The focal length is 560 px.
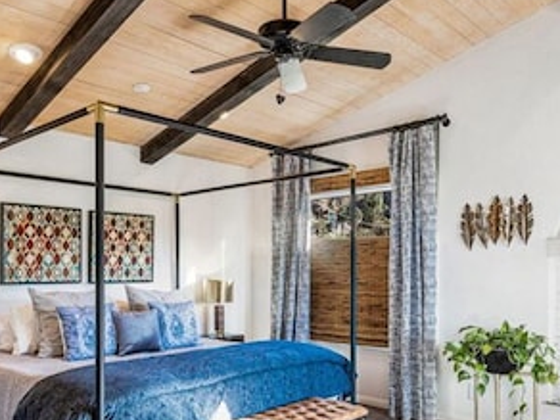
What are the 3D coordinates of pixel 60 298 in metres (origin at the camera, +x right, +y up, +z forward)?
(-1.70, -0.70, 4.35)

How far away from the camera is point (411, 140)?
16.5ft

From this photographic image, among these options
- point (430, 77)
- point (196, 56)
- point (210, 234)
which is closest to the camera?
point (196, 56)

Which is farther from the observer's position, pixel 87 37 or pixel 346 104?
pixel 346 104

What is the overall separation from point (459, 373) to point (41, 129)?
3.42 meters

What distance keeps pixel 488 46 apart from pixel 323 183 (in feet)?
6.49

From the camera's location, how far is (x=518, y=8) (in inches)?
175

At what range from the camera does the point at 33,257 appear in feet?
15.5

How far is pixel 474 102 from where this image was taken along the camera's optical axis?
15.7 ft

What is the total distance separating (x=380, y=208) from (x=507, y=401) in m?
2.08

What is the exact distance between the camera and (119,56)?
13.4 ft

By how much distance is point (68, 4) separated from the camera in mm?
3453

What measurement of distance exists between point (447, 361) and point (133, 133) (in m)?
3.49

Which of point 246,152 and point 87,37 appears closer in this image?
point 87,37

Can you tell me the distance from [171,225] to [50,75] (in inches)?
89.2

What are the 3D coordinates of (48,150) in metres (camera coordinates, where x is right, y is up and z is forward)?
(-1.99, 0.49, 4.95)

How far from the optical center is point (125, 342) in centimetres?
409

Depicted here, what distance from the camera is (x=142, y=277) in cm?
550

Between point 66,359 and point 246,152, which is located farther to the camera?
point 246,152

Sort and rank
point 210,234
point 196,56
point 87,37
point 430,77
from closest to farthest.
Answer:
point 87,37 < point 196,56 < point 430,77 < point 210,234

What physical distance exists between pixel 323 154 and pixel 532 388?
118 inches

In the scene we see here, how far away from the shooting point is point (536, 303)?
429 cm

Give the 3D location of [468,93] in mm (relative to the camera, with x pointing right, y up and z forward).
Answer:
(1591, 963, 4823)
